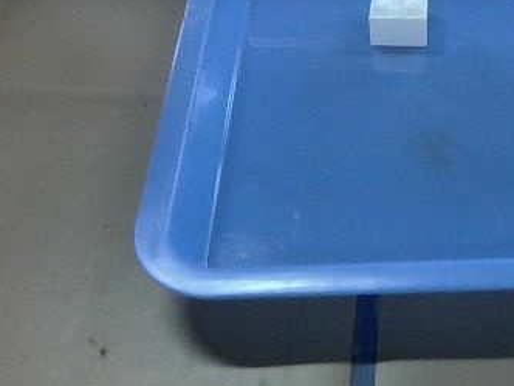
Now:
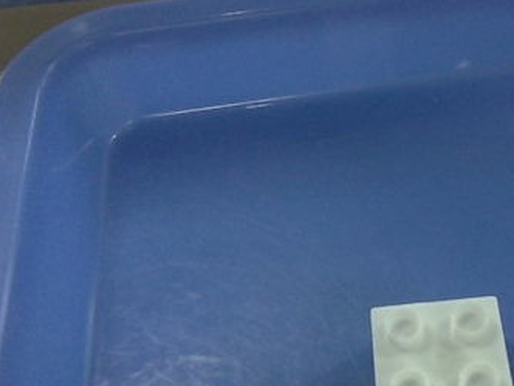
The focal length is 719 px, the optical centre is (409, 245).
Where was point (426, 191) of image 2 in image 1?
out of view
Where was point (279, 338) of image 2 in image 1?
[333, 4]
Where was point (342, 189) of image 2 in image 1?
out of view
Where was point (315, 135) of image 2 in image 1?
out of view
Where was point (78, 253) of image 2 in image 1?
out of view
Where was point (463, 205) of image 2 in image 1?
out of view
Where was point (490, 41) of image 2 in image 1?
out of view
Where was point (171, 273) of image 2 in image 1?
out of view
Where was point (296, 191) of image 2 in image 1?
out of view
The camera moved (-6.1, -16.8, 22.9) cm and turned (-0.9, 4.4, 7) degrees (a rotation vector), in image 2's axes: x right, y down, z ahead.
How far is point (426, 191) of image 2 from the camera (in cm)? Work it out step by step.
Match in image 1: out of view, so can't triangulate
Estimated depth ~ 22.4 cm
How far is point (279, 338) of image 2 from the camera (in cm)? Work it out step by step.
Match in image 1: (333, 4)
Lens distortion: small
Without the rotation = (333, 4) rotated by (0.9, -4.4, -7) degrees = (246, 3)
Shift in y = 3 - 338 = -335 px
Pixels from centre = 3 - 245 = -242 px
Depth = (focal length * move down - pixels from centre * move ahead) / shift = (719 * (-16.8) - (-242) * 22.9) / (-335) = (-12079.2 - (-5541.8)) / (-335) = -6537.4 / (-335) = 19.5 cm
